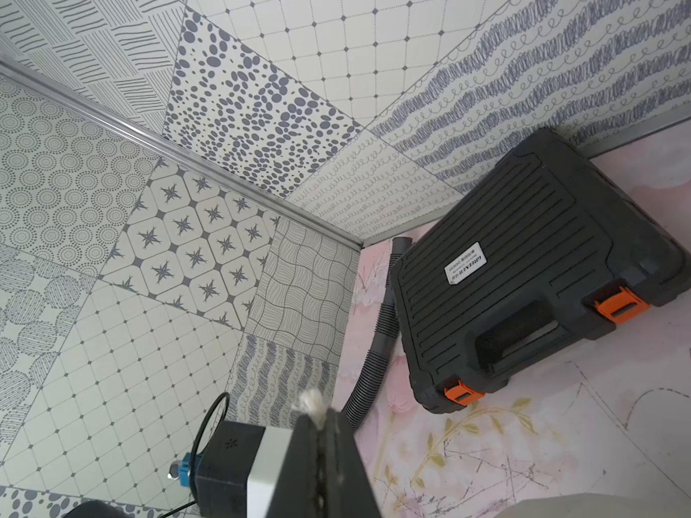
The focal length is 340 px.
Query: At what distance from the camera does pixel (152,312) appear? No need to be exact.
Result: 73 centimetres.
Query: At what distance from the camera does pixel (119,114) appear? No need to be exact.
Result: 74 centimetres.
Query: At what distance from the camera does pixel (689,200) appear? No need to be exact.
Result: 43 centimetres.
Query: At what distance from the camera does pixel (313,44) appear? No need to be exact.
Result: 49 centimetres.
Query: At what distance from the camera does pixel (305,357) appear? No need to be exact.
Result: 92 centimetres.
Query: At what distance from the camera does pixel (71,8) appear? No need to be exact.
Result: 51 centimetres.
